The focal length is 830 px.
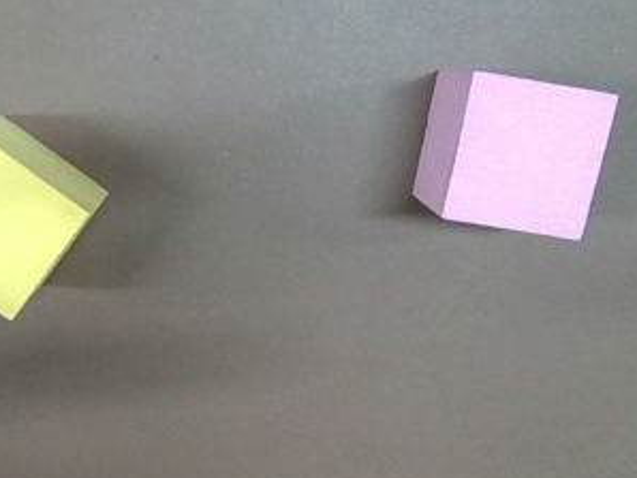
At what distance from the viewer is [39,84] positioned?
0.379m

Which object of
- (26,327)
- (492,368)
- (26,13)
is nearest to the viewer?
(26,13)

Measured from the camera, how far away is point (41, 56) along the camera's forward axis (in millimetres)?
377

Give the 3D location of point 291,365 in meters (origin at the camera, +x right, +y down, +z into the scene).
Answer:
(-0.014, 0.065, 0.420)

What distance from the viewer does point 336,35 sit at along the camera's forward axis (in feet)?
1.279

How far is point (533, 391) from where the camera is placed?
0.436m

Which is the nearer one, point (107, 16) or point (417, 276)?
point (107, 16)

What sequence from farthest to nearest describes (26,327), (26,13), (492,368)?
(492,368) → (26,327) → (26,13)

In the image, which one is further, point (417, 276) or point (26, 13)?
point (417, 276)

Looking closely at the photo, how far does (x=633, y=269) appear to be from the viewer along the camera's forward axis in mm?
427

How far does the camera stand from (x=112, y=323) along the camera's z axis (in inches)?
16.00

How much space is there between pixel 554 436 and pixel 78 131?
0.286 meters

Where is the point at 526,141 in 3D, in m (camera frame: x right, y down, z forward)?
(0.082, -0.038, 0.345)

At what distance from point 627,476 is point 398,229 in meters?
0.182

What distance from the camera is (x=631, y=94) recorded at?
1.343ft

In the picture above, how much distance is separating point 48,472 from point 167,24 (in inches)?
9.38

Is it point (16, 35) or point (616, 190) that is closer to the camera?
point (16, 35)

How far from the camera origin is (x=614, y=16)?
1.316ft

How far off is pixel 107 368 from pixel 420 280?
163 millimetres

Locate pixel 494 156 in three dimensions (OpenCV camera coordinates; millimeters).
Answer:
(69, -33, 345)

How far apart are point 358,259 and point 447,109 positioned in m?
0.086

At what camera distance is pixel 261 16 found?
384 mm
